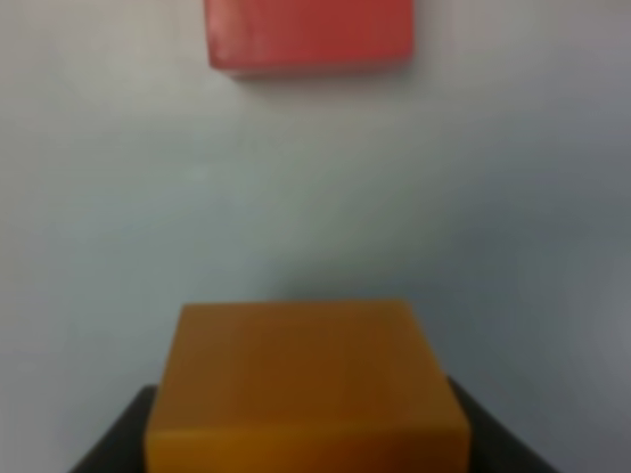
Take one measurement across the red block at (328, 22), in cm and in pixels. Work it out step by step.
Real span ≈ 4.0 cm
Edge pixels: (205, 22), (414, 22)
Span in pixels = 414 − 205 = 209 px
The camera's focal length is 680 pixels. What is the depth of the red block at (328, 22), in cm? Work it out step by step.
Distance = focal length × real span ÷ span in pixels = 680 × 4.0 ÷ 209 = 13.0 cm
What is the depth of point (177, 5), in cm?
17.1
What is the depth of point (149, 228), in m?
0.180
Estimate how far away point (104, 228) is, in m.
0.181
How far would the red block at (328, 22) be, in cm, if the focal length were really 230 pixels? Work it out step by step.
Distance = focal length × real span ÷ span in pixels = 230 × 4.0 ÷ 209 = 4.4 cm
